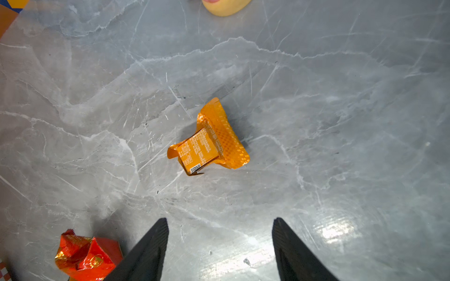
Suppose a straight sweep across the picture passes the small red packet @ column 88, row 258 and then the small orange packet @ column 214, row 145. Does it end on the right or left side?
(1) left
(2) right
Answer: (2) right
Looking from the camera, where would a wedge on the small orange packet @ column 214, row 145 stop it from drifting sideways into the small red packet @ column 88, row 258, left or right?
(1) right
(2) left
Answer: (2) left
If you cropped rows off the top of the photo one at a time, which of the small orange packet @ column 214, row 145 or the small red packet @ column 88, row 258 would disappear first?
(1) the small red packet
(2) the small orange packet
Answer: (2) the small orange packet
